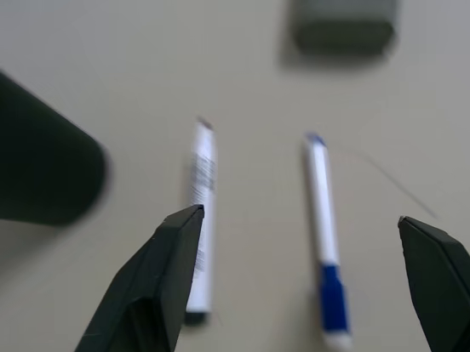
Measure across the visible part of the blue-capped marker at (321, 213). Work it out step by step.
Real span: about 12.1 cm
Edges: (311, 133), (339, 350)
Span in the image = sqrt((339 - 311)^2 + (350 - 133)^2) = 219 px
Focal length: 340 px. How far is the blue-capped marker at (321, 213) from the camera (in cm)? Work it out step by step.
Distance from the camera = focal length * real span / span in the image = 340 * 12.1 / 219 = 18.8 cm
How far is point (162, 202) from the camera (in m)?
0.203
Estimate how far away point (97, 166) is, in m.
0.205
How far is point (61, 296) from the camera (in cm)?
19.9
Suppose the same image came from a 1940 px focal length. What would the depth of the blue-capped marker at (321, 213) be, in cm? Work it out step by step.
Distance from the camera = focal length * real span / span in the image = 1940 * 12.1 / 219 = 107.2 cm
